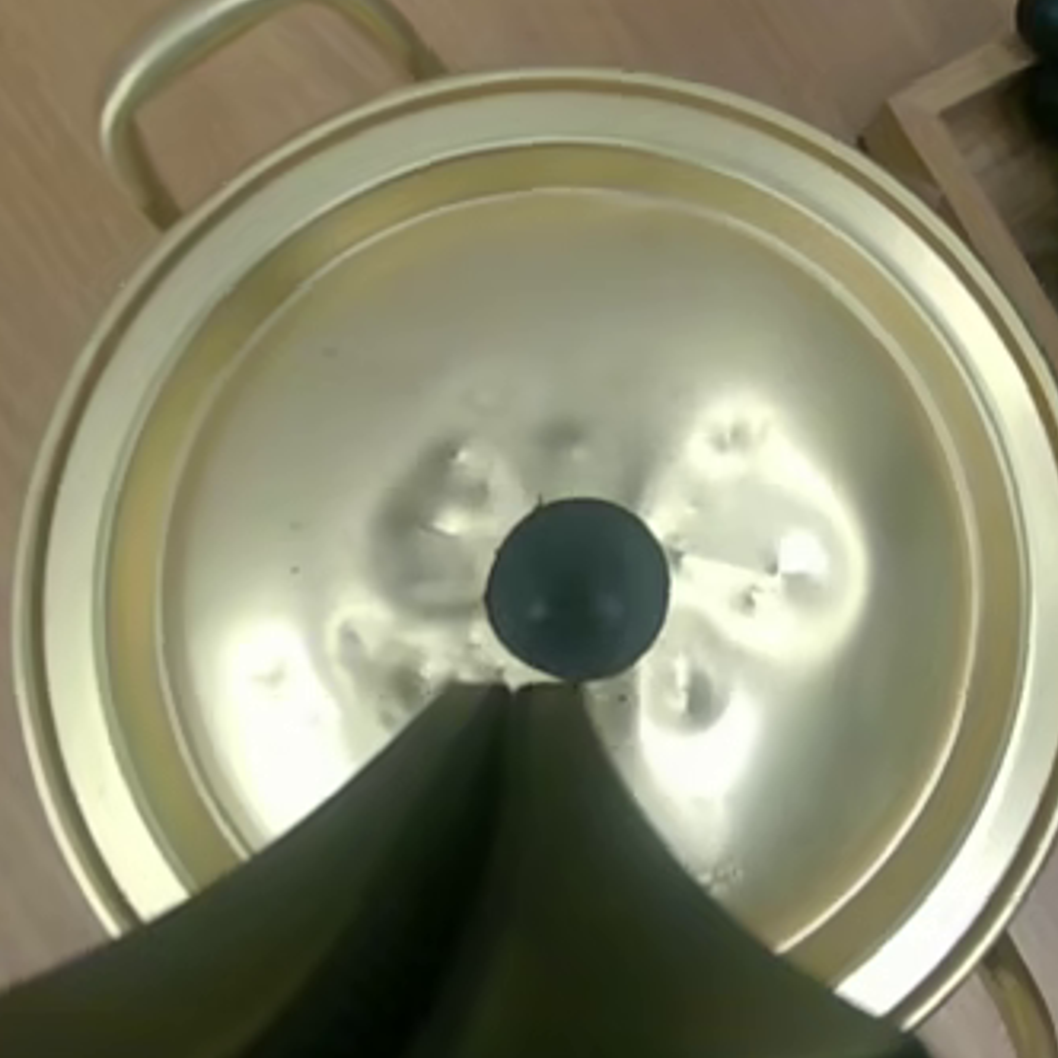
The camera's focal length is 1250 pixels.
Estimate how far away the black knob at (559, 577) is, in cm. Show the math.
Physical size ≈ 2.5 cm
Opposite edges: (501, 548), (660, 628)
Apparent size = √((660 - 501)² + (628 - 548)²) = 178 px
Depth = focal length · physical size / apparent size = 1250 · 2.5 / 178 = 17.6 cm
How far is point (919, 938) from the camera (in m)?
0.195
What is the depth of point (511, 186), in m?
0.206
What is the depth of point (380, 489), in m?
0.197
